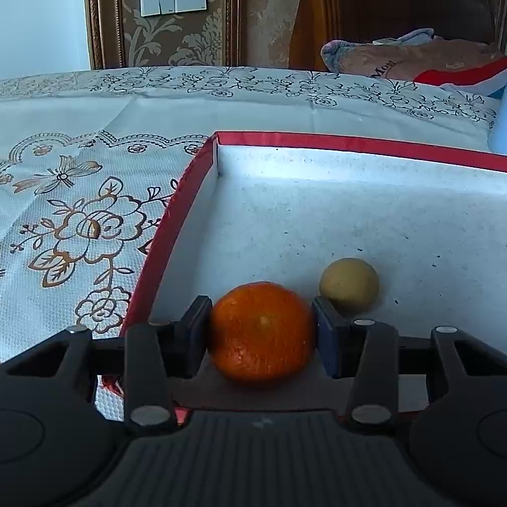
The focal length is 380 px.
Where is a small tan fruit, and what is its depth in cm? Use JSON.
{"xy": [349, 285], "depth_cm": 16.5}
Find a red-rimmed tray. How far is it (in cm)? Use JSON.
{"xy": [456, 161], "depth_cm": 25.8}
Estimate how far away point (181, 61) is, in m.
0.88
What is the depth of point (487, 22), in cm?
185.6
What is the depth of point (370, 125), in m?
0.37
